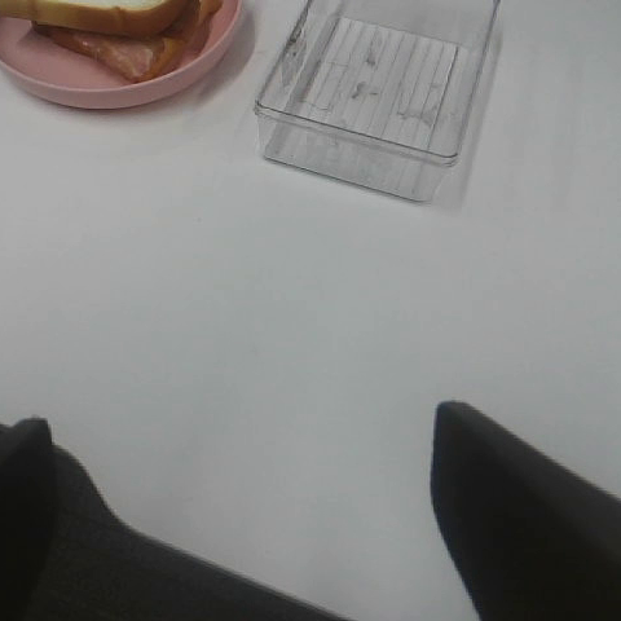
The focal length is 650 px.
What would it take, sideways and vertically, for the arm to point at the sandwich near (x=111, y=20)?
Needs 79 mm left and 85 mm up to point at the sandwich near (x=111, y=20).
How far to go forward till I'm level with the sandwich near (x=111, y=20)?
Approx. 400 mm.
